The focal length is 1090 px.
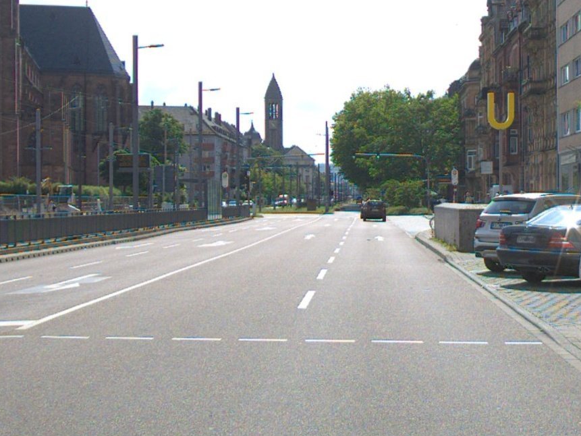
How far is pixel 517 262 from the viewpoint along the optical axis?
19378 mm

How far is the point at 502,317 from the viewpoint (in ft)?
46.3

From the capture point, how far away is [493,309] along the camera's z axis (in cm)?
1526

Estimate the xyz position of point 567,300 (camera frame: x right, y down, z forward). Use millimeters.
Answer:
(4243, 1203, 16405)

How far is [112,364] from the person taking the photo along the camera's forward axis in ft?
33.3

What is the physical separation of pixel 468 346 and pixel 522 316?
304cm

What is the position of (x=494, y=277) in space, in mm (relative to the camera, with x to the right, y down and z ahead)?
(4074, 1139, 21581)

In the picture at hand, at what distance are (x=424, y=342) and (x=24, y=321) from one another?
16.4 ft

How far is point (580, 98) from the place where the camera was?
6824 cm

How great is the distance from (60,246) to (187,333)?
2678 centimetres

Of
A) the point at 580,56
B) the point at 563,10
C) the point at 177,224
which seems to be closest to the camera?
the point at 177,224

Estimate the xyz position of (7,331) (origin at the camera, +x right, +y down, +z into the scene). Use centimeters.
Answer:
(-313, 119, 1268)

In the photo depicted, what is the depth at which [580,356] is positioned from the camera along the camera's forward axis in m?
10.5

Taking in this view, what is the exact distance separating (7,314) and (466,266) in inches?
517

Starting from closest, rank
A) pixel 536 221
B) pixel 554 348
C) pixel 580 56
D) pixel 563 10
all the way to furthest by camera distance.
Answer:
pixel 554 348, pixel 536 221, pixel 580 56, pixel 563 10

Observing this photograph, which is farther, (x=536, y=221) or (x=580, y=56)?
(x=580, y=56)

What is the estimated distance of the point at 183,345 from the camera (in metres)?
11.3

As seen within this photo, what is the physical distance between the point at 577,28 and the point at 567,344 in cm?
6276

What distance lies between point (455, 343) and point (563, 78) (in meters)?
66.8

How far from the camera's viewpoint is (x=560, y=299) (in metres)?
16.4

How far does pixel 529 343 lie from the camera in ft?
37.4

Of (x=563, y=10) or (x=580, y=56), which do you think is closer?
(x=580, y=56)
